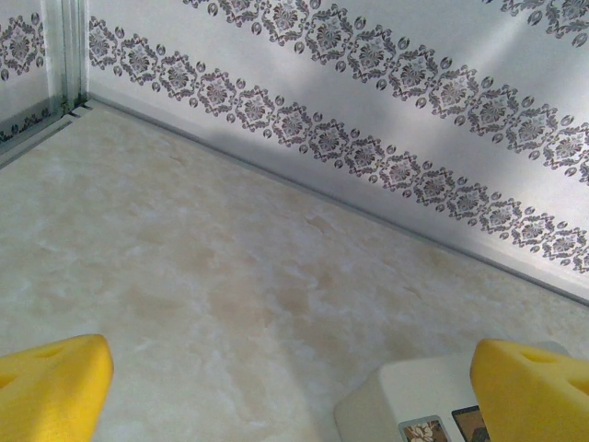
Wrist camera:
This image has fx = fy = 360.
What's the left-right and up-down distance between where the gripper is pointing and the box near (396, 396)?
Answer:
78 millimetres right / 160 millimetres down
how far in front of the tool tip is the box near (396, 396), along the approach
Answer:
115 millimetres
